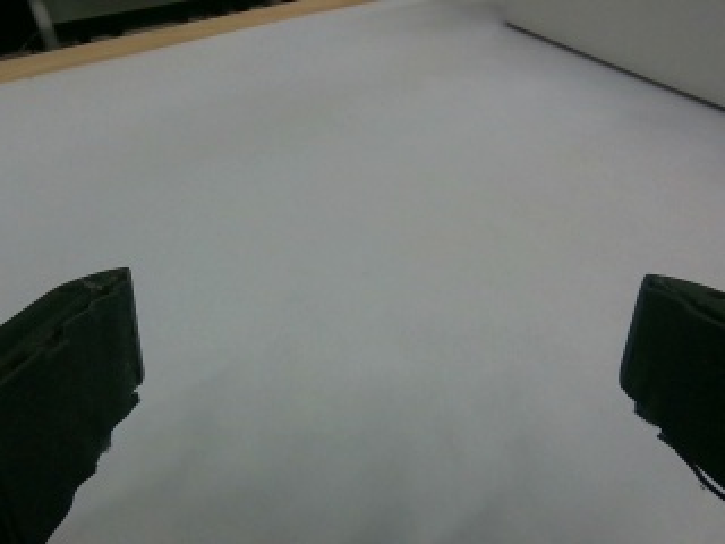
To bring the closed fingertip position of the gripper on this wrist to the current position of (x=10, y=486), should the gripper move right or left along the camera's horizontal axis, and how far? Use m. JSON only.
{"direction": "left", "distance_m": 0.046}

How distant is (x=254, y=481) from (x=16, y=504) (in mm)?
98

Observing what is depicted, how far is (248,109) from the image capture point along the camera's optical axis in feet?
1.022

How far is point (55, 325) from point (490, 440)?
0.139m

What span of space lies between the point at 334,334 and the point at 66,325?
128 millimetres

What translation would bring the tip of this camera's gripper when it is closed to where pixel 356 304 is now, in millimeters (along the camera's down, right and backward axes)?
(6, -6, -89)

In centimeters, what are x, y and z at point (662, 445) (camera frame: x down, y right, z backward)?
(5.8, 10.0, -16.9)

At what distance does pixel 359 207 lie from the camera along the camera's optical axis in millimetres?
247

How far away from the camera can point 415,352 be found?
0.616 feet

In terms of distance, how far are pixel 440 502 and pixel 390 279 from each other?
0.092 m

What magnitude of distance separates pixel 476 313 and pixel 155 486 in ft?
0.435

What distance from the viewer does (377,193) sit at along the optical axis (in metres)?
0.256

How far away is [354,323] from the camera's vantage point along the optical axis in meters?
0.195

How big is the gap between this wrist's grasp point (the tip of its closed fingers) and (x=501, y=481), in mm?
82

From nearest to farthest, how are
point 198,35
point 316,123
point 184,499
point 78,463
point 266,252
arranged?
point 78,463 → point 184,499 → point 266,252 → point 316,123 → point 198,35

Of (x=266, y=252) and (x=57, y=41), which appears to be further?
(x=57, y=41)

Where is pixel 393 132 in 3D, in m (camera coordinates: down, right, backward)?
(-0.085, 0.018, -0.301)

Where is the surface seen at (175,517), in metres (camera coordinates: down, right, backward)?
(0.072, -0.055, -0.140)

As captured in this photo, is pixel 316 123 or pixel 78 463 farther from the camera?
pixel 316 123

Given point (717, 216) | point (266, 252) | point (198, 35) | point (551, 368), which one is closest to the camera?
point (551, 368)

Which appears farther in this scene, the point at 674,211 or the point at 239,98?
the point at 239,98

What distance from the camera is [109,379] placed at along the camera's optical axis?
0.254 ft

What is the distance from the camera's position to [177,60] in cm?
36.0

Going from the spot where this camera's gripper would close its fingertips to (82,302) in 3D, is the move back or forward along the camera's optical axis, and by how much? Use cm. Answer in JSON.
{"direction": "back", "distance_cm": 4.1}

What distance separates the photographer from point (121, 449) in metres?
0.152

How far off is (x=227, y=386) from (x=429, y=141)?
192 millimetres

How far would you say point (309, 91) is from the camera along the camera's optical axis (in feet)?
1.091
